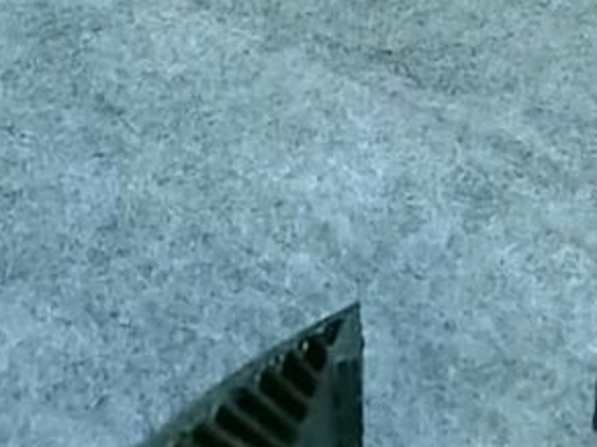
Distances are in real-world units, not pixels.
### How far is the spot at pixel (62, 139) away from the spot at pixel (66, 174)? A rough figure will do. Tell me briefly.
Just about 1 centimetre.

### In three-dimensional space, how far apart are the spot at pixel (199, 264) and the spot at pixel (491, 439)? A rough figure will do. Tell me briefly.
7 centimetres

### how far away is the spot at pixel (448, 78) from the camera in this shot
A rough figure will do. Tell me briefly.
Approximately 21 centimetres.

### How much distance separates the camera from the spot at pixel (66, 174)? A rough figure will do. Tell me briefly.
Close to 21 centimetres.

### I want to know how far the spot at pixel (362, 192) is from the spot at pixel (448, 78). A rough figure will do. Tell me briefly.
Looks like 4 centimetres.

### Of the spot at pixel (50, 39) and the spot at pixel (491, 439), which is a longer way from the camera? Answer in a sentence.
My answer is the spot at pixel (50, 39).

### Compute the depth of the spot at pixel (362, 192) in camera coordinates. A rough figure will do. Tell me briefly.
Looks like 20 centimetres.

